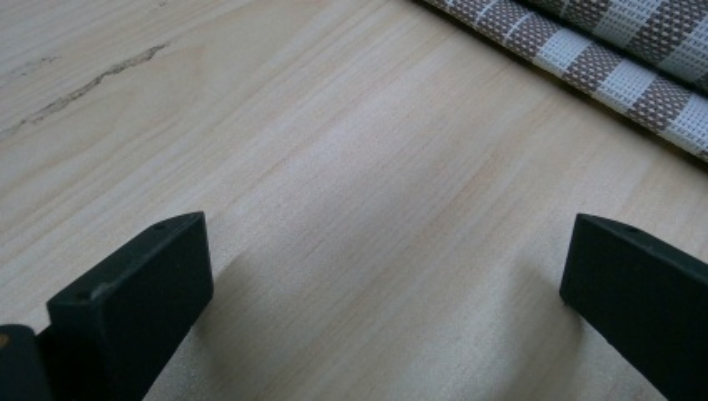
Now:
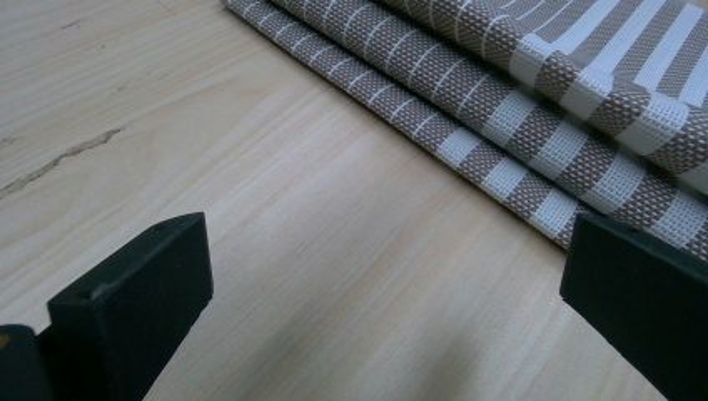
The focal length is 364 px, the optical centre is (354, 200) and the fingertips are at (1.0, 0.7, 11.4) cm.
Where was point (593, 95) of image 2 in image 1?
out of view
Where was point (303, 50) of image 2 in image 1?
out of view
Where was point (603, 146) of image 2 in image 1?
out of view
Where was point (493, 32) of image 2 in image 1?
out of view
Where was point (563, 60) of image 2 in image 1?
out of view
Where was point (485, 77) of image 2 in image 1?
out of view
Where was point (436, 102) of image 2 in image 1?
[534, 1]
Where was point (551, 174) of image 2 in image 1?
[690, 77]
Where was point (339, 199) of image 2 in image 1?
[419, 114]
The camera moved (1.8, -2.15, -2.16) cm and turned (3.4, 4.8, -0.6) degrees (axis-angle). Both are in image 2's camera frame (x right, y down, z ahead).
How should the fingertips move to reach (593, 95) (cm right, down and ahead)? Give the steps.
Same point in image 1: out of view, so can't triangulate
Depth by eye ≈ 12.1 cm
Right of the camera = (x - centre x) * depth / focal length = (593 - 354) * 12.1 / 364 = 7.9 cm
Down from the camera = (y - centre y) * depth / focal length = (95 - 200) * 12.1 / 364 = -3.5 cm
From the fingertips = (right, down, depth) - fingertips = (7.9, -3.5, 12.1) - (1.0, 0.7, 11.4) = (6.9, -4.2, 0.7) cm
Would the fingertips close on that exact spot? no
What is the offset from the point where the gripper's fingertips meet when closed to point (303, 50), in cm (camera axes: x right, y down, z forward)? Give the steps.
Same point in image 1: out of view, so can't triangulate
Depth by eye ≈ 17.9 cm
Right of the camera = (x - centre x) * depth / focal length = (303 - 354) * 17.9 / 364 = -2.5 cm
Down from the camera = (y - centre y) * depth / focal length = (50 - 200) * 17.9 / 364 = -7.4 cm
From the fingertips = (right, down, depth) - fingertips = (-2.5, -7.4, 17.9) - (1.0, 0.7, 11.4) = (-3.5, -8.1, 6.5) cm
Would the fingertips close on that exact spot? no
